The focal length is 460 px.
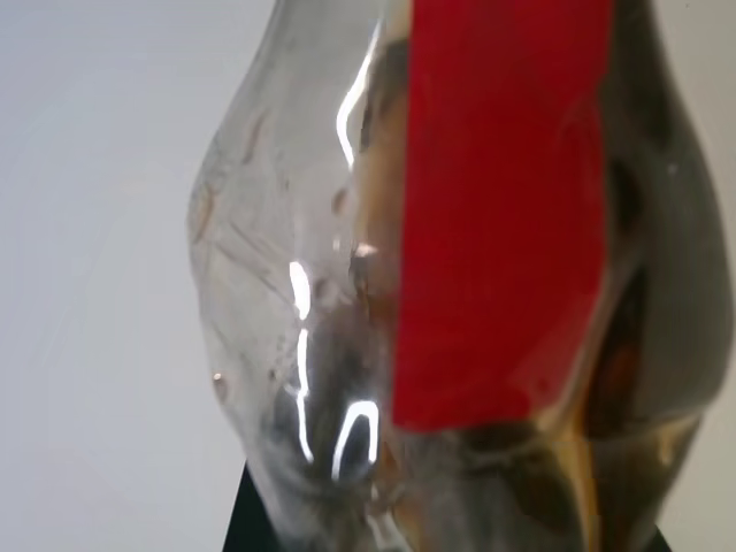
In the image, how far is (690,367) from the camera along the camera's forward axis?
0.205 m

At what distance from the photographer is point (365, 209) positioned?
19.5 centimetres

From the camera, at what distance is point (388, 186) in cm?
19.7

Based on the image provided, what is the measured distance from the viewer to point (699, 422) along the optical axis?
0.231m

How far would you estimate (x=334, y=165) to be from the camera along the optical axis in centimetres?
20.0

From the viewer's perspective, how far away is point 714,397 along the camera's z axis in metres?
0.233

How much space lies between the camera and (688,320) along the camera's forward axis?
0.212 m
